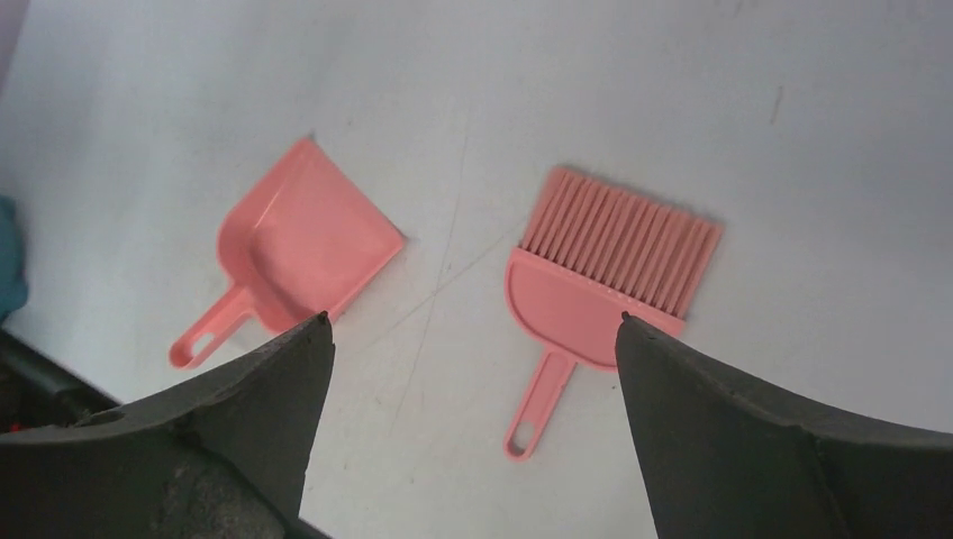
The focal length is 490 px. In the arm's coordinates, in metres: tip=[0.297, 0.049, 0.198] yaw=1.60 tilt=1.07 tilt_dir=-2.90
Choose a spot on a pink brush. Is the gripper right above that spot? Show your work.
Pink brush: at (610, 257)
Going straight down, the gripper lands at: (578, 332)
Gap right in the picture ≈ 0.022 m
Gap up in the picture ≈ 0.048 m
Picture right, in the arm's axes = (cos(yaw), sin(yaw)) = (cos(1.60), sin(1.60)) = (-0.029, 1.000)
Picture up, in the arm's axes = (-sin(yaw), cos(yaw)) = (-1.000, -0.029)
Move = gap right × picture right + gap up × picture up = 0.022 × (-0.029, 1.000) + 0.048 × (-1.000, -0.029) = (-0.049, 0.021) m
Goal = tip + move = (0.297, 0.049) + (-0.049, 0.021) = (0.248, 0.070) m
Length of the move = √((-0.049)² + 0.021²) = 0.053 m
Lined up (within 0.02 m)? 0.053 ≥ 0.02, so no
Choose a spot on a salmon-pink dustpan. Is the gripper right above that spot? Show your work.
Salmon-pink dustpan: at (309, 240)
Going straight down, the gripper lands at: (578, 332)
Gap right in the picture ≈ -0.225 m
Gap up in the picture ≈ 0.077 m
Picture right, in the arm's axes = (cos(yaw), sin(yaw)) = (cos(1.60), sin(1.60)) = (-0.029, 1.000)
Picture up, in the arm's axes = (-sin(yaw), cos(yaw)) = (-1.000, -0.029)
Move = gap right × picture right + gap up × picture up = -0.225 × (-0.029, 1.000) + 0.077 × (-1.000, -0.029) = (-0.070, -0.227) m
Goal = tip + move = (0.297, 0.049) + (-0.070, -0.227) = (0.227, -0.178) m
Length of the move = √((-0.070)² + (-0.227)²) = 0.238 m
Lined up (within 0.02 m)? 0.238 ≥ 0.02, so no
